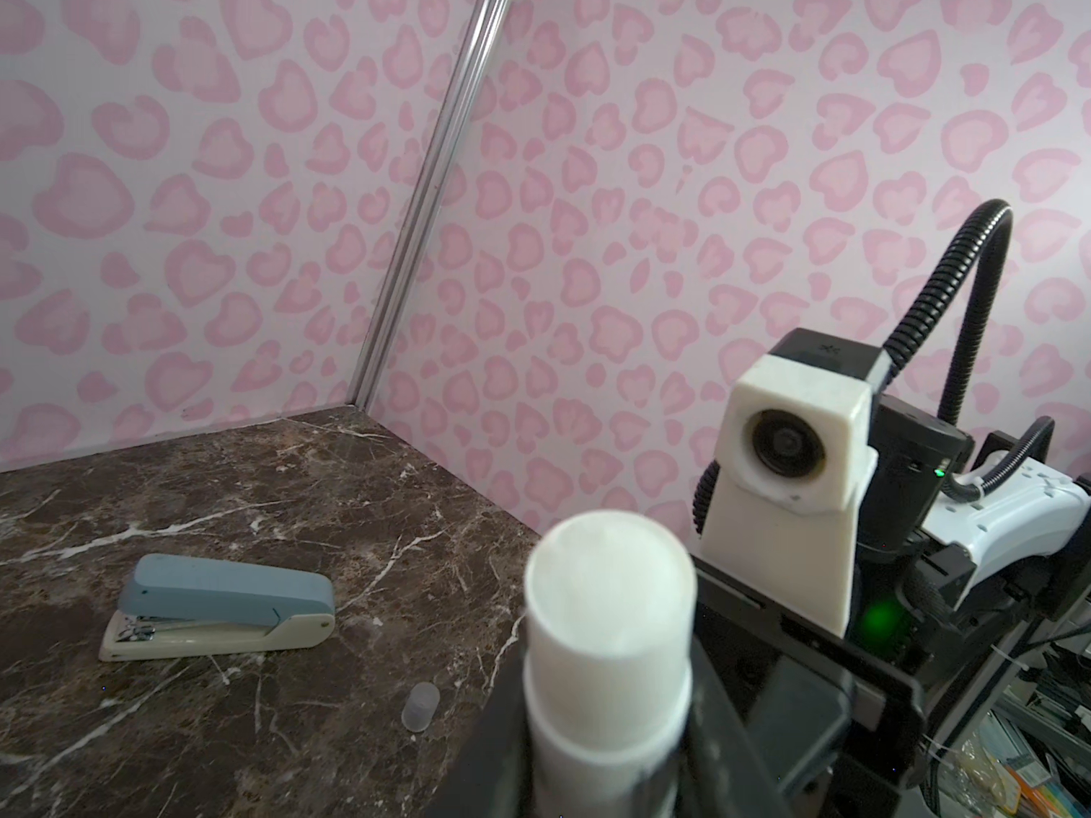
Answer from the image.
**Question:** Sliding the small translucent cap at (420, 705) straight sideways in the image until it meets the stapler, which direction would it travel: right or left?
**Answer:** Left.

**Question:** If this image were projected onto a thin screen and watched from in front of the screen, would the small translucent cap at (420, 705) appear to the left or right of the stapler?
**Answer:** Right.

